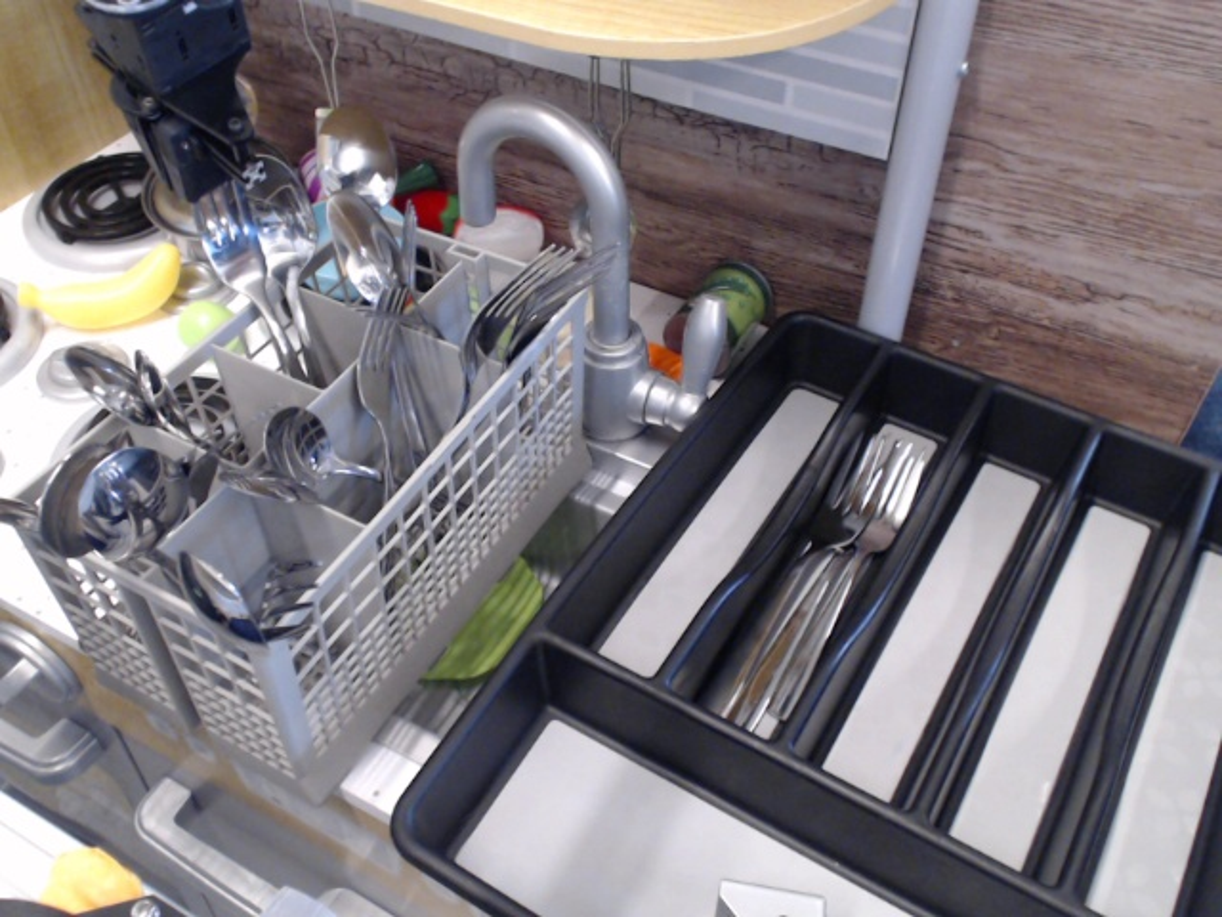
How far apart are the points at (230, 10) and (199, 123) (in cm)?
4.6
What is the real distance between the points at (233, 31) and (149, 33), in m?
0.04
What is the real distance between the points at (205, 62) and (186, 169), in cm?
4.6
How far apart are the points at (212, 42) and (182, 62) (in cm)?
1.5
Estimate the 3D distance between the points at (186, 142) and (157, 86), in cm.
2.5
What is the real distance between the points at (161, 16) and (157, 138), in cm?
8.0
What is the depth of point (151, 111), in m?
0.49
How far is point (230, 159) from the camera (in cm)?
46.9
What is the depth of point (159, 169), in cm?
51.5
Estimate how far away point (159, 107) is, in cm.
48.6
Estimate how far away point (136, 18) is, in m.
0.43
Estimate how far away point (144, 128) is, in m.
0.49
